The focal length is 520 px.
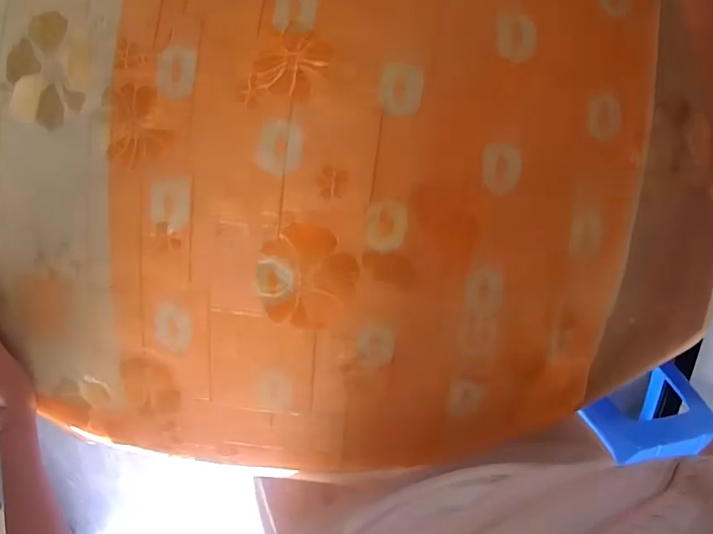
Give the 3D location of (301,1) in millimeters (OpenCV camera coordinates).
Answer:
(-41, -178, 319)

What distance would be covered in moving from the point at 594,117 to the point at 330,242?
0.713ft

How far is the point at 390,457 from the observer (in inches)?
16.94

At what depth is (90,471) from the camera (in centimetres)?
135.5

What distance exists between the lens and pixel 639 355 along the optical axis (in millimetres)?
409

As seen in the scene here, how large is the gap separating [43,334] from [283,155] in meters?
0.258

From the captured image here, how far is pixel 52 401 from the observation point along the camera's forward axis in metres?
0.403

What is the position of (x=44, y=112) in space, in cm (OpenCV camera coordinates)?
(-24.1, -10.7, 33.0)

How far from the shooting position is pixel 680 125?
34.6 centimetres

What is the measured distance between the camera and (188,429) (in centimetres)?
41.4

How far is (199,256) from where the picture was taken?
0.365 metres

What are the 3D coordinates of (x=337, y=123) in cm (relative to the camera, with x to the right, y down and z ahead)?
(-1.4, -9.7, 34.3)

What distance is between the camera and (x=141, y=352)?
38.9cm

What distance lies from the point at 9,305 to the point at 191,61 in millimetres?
260

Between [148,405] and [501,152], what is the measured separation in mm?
351

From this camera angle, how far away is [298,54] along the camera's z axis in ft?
1.082

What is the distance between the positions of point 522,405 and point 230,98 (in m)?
0.335
